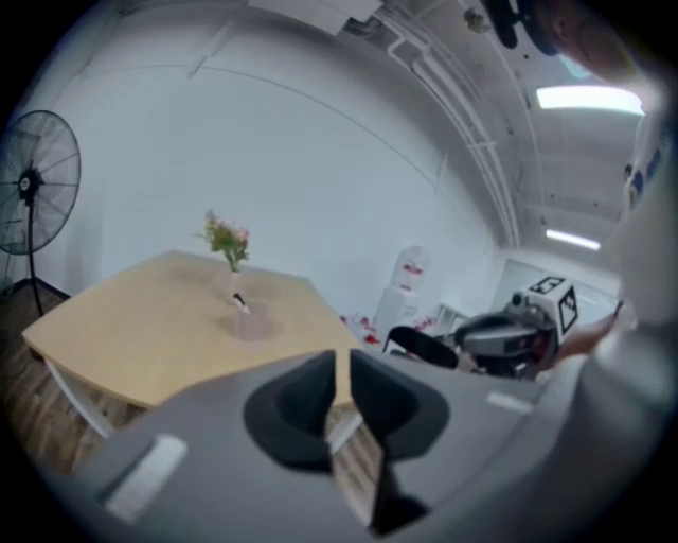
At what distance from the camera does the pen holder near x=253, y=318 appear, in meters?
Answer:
Approx. 0.374 m
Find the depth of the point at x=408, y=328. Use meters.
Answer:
Approx. 0.848 m
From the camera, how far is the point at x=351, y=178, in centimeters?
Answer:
Approx. 121.6 cm
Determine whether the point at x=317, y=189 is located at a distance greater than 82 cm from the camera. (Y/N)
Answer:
Y
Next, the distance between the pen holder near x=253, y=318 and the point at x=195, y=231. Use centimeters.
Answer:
Approx. 92.6 cm
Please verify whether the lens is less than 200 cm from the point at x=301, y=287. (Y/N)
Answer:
Y
